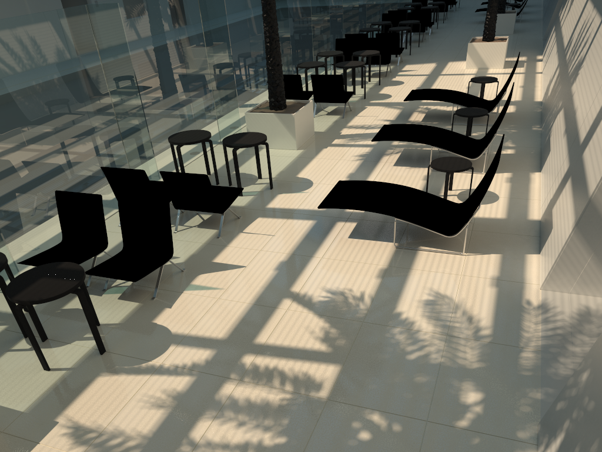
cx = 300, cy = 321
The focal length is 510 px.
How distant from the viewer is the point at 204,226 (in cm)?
717

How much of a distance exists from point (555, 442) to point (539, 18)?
77.6 ft

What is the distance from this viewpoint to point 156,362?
4839mm

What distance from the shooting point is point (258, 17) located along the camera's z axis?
10960mm

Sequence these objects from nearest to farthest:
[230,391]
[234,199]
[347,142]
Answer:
[230,391] < [234,199] < [347,142]

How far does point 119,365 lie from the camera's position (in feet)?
15.9

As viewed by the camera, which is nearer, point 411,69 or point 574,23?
point 574,23

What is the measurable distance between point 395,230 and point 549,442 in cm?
377

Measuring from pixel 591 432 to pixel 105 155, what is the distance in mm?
6998

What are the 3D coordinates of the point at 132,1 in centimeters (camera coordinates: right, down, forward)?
(-243, -462, 741)

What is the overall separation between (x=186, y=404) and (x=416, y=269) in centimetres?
304

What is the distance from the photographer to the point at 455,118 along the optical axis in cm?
1058

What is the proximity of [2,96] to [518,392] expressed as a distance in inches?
244

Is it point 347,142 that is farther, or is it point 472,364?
point 347,142

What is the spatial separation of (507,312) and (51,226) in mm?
5658

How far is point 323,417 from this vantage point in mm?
4128

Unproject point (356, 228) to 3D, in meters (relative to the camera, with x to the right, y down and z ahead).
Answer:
(0.74, -1.23, 6.81)

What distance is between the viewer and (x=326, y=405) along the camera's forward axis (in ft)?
13.9

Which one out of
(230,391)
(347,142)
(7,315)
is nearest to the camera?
(230,391)

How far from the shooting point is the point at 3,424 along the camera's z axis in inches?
170

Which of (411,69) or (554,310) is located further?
(411,69)

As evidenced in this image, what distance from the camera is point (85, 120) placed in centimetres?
694

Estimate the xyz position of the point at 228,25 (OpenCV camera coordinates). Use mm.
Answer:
(-1400, -5711, 9883)
